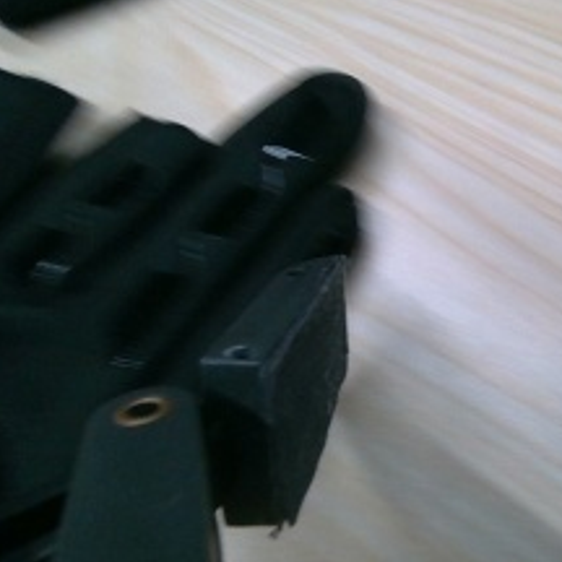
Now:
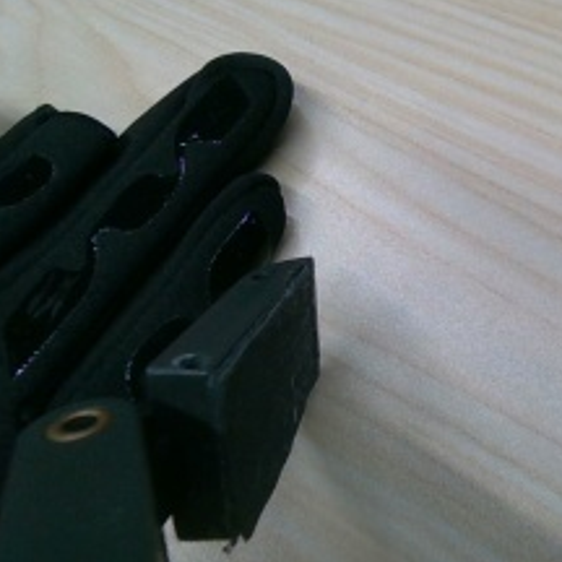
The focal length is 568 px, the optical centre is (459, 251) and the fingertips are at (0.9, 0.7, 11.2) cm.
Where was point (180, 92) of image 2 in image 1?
[274, 109]
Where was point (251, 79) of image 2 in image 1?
[334, 97]
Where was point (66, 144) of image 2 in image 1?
[160, 151]
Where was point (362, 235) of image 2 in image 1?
[421, 242]
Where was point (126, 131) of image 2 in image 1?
[224, 144]
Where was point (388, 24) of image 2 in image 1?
[462, 48]
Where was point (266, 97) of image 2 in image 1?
[346, 113]
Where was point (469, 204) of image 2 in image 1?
[509, 208]
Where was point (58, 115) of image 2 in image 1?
[152, 123]
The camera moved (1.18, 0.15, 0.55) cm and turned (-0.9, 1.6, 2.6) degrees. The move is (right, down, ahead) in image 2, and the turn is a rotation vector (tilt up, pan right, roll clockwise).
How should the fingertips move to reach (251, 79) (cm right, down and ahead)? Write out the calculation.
Same point in image 1: (334, 97)
Lens distortion: small
Without the rotation = (334, 97) rotated by (0.9, -1.6, -2.6) degrees = (310, 93)
Shift in x = 310 - 251 = 59 px
Pixels from centre = 310 - 459 = -149 px
Depth = (focal length · move right - pixels from centre · move ahead) / shift = (568 · 1.18 - (-149) · 0.55) / 59 = (670.24 - (-81.95)) / 59 = 752.19 / 59 = 12.7 cm
Right of the camera = (x - centre x) · depth / focal length = (251 - 459) · 12.7 / 568 = -4.7 cm
Down from the camera = (y - centre y) · depth / focal length = (79 - 251) · 12.7 / 568 = -3.8 cm
From the fingertips = (right, down, depth) - fingertips = (-4.7, -3.8, 12.7) - (0.9, 0.7, 11.2) = (-5.6, -4.5, 1.5) cm
Between the fingers? no
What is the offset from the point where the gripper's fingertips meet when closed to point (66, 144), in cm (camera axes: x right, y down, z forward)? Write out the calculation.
Same point in image 1: (160, 151)
Lens distortion: small
Without the rotation = (160, 151) rotated by (0.9, -1.6, -2.6) degrees = (134, 154)
Shift in x = 134 - 66 = 68 px
Pixels from centre = 134 - 459 = -325 px
Depth = (focal length · move right - pixels from centre · move ahead) / shift = (568 · 1.18 - (-325) · 0.55) / 68 = (670.24 - (-178.75)) / 68 = 848.99 / 68 = 12.5 cm
Right of the camera ≈ -8.8 cm
Down from the camera ≈ -2.4 cm
From the fingertips = (right, down, depth) - fingertips = (-8.8, -2.4, 12.5) - (0.9, 0.7, 11.2) = (-9.7, -3.1, 1.3) cm
Between the fingers? no
